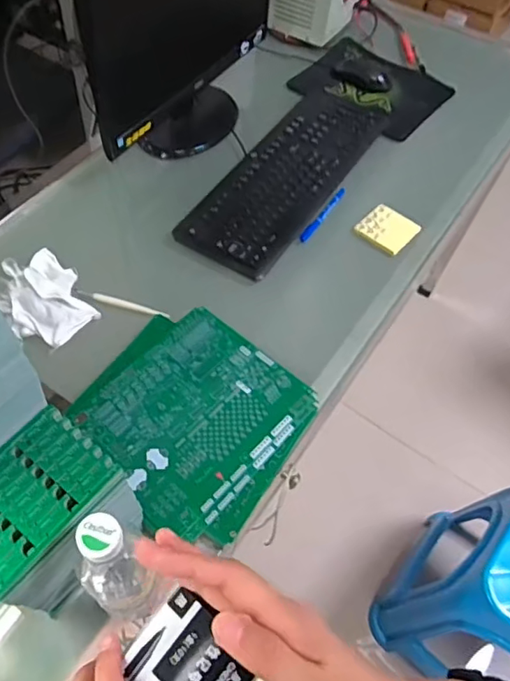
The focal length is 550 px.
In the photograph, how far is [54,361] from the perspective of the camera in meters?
0.695

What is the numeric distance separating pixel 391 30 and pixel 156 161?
0.596 metres

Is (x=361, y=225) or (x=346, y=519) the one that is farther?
(x=346, y=519)

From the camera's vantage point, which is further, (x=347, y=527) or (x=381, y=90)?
(x=347, y=527)

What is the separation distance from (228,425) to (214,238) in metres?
0.307

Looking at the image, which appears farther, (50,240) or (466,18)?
(466,18)

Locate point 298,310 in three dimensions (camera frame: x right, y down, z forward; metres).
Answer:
(0.061, -0.042, 0.803)

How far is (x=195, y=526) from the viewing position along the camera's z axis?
58.4 centimetres

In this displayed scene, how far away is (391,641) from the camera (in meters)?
1.206

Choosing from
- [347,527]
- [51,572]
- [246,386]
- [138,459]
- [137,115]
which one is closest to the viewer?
[51,572]

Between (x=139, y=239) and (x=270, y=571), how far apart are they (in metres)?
1.087

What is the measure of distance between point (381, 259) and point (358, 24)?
2.078 ft

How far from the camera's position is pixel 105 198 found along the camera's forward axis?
0.929 meters

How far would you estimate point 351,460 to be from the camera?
5.306 feet

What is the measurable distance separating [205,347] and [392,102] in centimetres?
66.3

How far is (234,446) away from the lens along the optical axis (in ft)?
2.078

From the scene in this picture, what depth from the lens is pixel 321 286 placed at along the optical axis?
0.830m

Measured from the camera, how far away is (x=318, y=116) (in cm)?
99.8

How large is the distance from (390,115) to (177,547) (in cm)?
95.4

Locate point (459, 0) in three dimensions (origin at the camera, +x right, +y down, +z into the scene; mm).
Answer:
(807, -1358, 2326)

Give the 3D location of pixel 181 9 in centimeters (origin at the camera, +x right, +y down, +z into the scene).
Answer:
(-11.3, -50.0, 83.9)

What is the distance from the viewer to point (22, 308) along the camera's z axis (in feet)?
2.318

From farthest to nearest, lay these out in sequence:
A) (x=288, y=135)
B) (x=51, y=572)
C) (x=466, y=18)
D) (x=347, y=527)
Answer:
(x=466, y=18) → (x=347, y=527) → (x=288, y=135) → (x=51, y=572)
